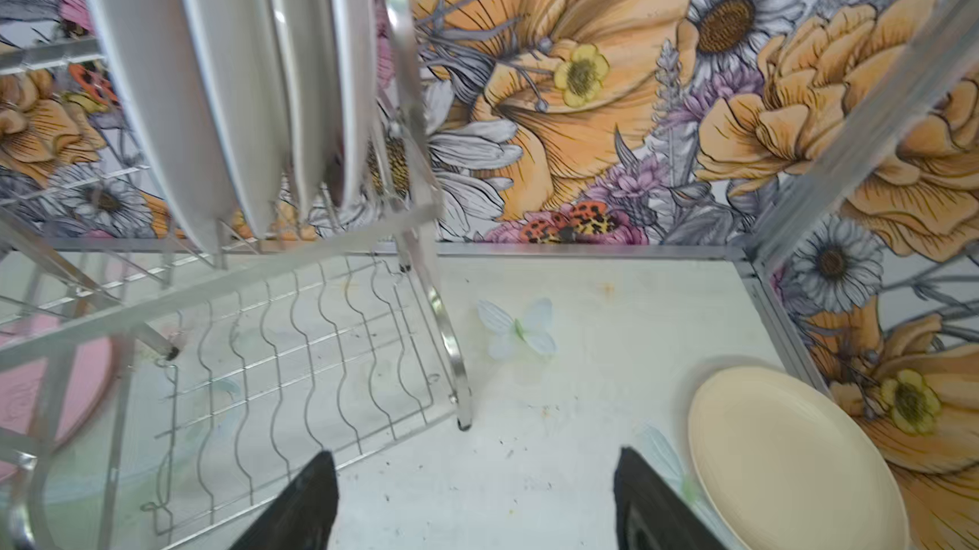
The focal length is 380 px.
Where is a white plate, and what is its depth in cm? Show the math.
Pixel: (796, 479)
Endpoints: (731, 530), (861, 431)
Size in the image = sqrt((861 - 731)^2 + (530 - 431)^2) = 163 px
Real size ≈ 17.6 cm
Depth = focal length * real size / size in the image = 380 * 17.6 / 163 = 41.0 cm
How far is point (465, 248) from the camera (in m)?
0.596
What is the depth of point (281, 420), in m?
0.437
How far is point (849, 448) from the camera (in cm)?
39.9
